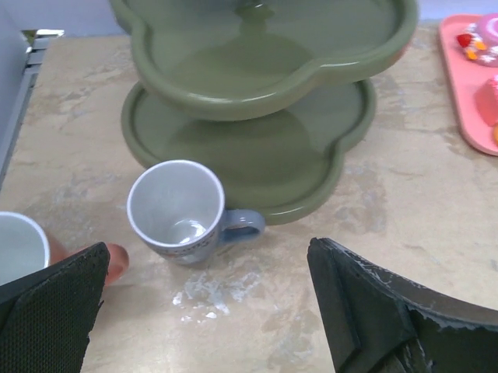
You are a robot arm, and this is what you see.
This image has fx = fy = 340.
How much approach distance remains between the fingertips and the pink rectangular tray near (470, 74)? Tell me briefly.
Close to 29.2cm.

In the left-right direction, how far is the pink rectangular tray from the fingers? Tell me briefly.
Maybe 29.8cm to the right.

